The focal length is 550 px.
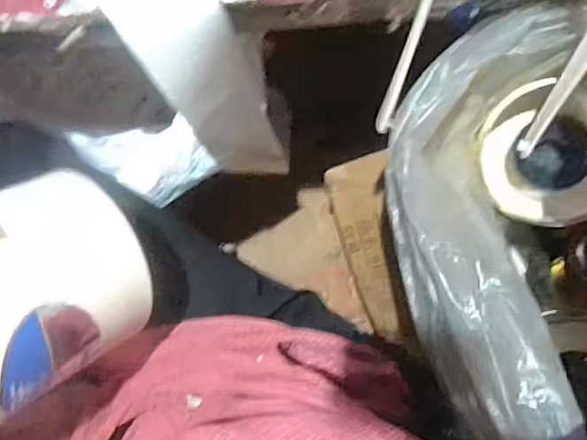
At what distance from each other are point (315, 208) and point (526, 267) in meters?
0.374

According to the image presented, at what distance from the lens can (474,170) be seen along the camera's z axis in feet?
1.781

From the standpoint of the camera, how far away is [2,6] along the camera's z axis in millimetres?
368

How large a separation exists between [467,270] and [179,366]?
244mm

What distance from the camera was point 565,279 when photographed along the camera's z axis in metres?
0.574

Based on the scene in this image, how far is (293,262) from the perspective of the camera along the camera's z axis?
919mm

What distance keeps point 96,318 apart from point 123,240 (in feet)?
0.170

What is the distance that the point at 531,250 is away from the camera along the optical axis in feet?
2.055

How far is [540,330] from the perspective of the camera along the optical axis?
1.451ft

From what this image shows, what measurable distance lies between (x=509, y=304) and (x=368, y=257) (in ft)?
1.107

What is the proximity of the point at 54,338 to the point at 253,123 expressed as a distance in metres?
0.321

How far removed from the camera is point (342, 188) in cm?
78.2

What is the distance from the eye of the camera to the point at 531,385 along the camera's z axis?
41.8 cm

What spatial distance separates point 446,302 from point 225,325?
18.1 centimetres

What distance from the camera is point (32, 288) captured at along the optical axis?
303mm

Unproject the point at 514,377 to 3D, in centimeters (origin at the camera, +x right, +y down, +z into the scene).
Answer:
(16.3, 11.7, 42.4)

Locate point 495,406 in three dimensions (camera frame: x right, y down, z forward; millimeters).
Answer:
(153, 142, 435)

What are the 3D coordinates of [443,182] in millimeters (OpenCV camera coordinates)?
(137, -35, 521)
